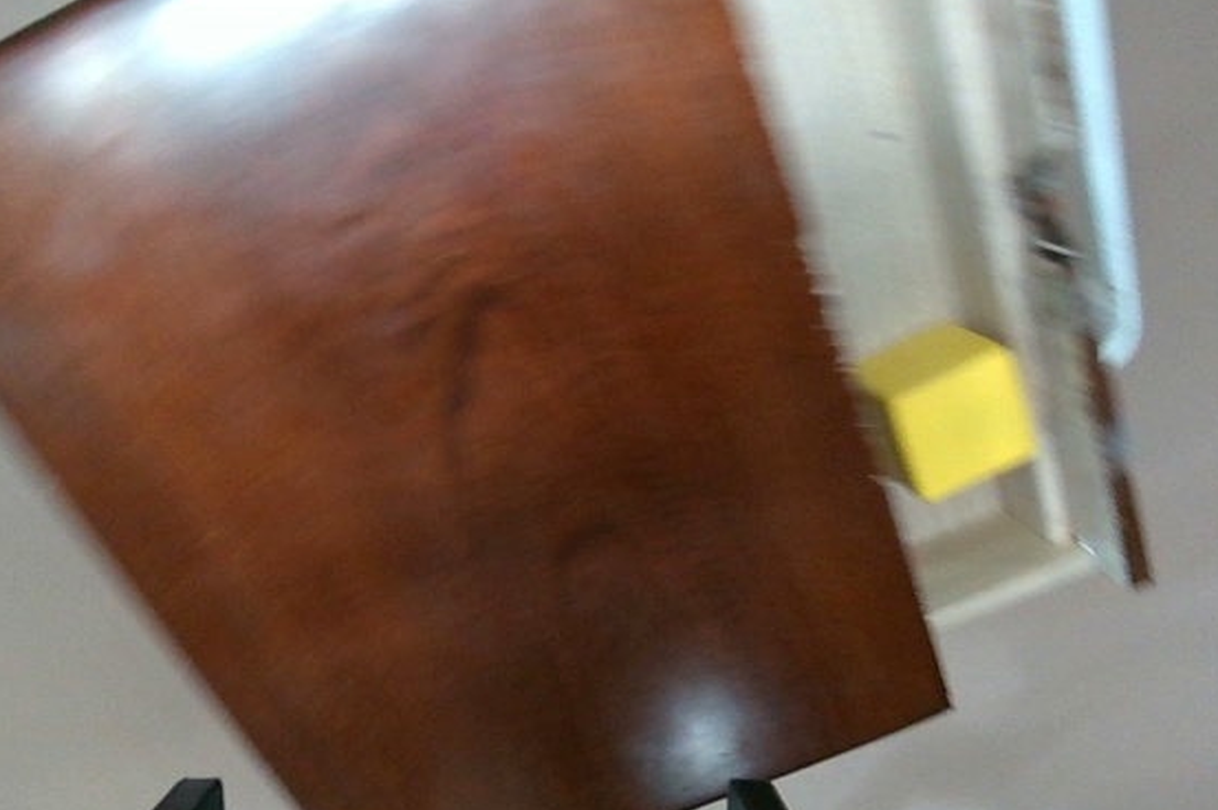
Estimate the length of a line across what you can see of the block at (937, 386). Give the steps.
Actual size ≈ 6.9 cm
Edge pixels: (919, 330), (971, 487)
Size in pixels = √((971 - 919)² + (487 - 330)²) = 165 px
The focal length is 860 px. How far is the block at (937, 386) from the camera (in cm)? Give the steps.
Depth = focal length · actual size / size in pixels = 860 · 6.9 / 165 = 36.0 cm
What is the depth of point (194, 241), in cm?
25.0
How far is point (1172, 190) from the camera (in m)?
0.467
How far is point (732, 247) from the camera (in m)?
0.259
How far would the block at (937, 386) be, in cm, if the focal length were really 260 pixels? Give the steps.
Depth = focal length · actual size / size in pixels = 260 · 6.9 / 165 = 10.9 cm
